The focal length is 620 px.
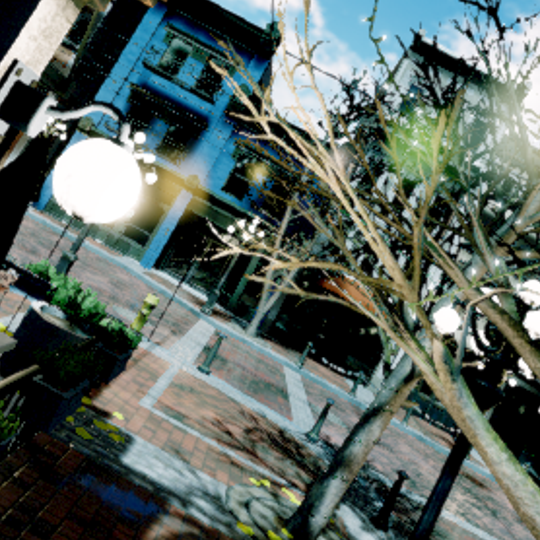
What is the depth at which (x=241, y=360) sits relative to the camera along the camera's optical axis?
18003 mm

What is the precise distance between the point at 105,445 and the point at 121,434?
1.82 feet

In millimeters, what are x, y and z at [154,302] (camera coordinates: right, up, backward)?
(-2230, -518, -12517)

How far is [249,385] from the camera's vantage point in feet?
50.3

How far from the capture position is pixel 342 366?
26065 millimetres

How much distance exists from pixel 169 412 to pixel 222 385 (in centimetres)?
358

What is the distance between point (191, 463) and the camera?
8369mm

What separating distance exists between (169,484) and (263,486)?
198 cm

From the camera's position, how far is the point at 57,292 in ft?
25.3

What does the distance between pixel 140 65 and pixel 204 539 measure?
22.6m

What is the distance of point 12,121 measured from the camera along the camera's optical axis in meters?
2.22

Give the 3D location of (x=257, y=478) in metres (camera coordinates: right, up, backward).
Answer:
(-0.15, -2.75, -9.13)

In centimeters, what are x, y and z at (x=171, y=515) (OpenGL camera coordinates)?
(-96, -238, -677)

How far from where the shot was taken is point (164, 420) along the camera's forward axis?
9361 mm

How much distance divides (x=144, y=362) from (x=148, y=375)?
0.77 m

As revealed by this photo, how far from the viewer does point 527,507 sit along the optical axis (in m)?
2.43

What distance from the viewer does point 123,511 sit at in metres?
6.33

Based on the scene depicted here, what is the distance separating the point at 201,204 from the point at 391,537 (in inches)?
703
